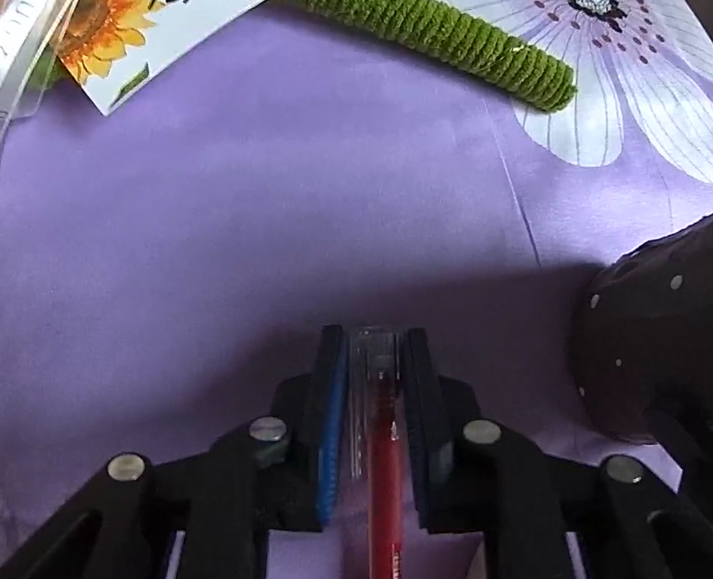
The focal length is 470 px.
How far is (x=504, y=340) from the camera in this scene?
0.474ft

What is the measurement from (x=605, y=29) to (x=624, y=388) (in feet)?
0.633

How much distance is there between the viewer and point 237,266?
0.460ft

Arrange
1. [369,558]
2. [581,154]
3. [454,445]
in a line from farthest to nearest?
[581,154], [369,558], [454,445]

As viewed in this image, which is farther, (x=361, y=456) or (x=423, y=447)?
(x=361, y=456)

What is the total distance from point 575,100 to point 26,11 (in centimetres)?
21.8

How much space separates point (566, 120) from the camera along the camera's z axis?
172mm

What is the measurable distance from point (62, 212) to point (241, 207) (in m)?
0.066

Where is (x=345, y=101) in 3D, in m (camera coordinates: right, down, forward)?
(-0.004, -0.068, 0.160)

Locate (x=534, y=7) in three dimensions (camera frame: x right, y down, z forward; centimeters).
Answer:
(9.0, -14.0, 18.9)

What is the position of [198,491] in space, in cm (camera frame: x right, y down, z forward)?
(-2.5, 3.3, 6.7)

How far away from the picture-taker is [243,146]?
0.150 m

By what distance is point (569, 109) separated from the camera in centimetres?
17.4

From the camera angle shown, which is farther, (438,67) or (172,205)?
(438,67)

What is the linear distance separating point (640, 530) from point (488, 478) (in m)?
0.029

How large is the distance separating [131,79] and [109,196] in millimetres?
40

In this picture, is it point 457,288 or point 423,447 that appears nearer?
point 423,447

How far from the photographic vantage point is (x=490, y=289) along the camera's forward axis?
0.148m

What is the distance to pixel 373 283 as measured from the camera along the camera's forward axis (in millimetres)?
144

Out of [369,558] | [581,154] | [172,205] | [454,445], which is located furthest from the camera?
[581,154]

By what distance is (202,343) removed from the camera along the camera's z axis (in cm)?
13.3

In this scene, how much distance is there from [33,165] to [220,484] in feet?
0.465

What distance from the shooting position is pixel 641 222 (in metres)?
0.163
